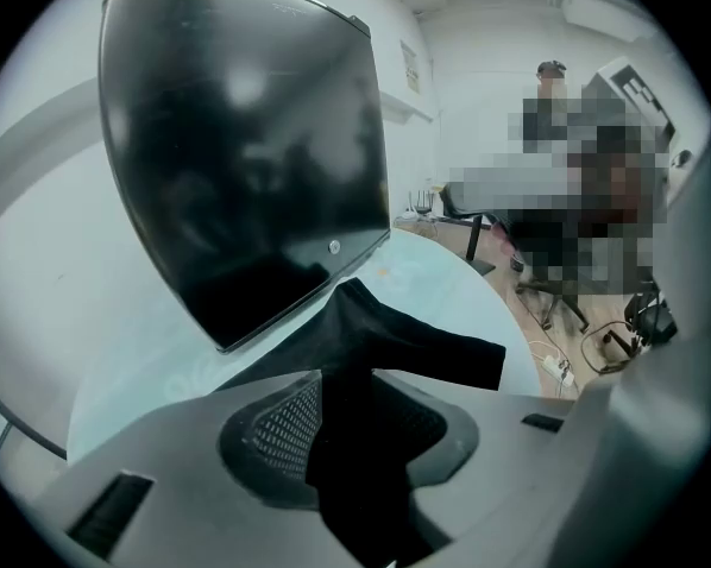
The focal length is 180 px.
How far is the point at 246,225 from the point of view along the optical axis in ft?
0.534

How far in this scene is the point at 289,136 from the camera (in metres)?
0.159

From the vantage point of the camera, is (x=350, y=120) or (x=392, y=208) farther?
(x=392, y=208)

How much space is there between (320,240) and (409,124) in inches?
85.04

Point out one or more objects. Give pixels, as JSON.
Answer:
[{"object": "black bag", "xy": [433, 351]}]

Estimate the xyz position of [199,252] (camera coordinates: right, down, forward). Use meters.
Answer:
(-0.148, -0.029, 0.135)

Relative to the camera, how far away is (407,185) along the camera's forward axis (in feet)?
5.919

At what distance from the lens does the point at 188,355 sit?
0.688 ft

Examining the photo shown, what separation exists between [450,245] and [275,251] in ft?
7.048

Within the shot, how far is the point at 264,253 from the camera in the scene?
189 millimetres

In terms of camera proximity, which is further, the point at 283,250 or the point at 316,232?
the point at 316,232

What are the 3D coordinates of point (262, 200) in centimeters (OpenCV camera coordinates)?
(-9.9, -8.9, 16.6)

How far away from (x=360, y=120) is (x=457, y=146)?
2.558 metres

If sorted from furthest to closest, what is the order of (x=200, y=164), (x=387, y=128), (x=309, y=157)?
1. (x=387, y=128)
2. (x=309, y=157)
3. (x=200, y=164)

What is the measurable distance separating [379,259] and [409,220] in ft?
5.338

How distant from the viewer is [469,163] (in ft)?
6.061

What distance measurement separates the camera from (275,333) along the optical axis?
0.241 m

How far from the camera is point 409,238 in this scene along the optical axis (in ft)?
1.430
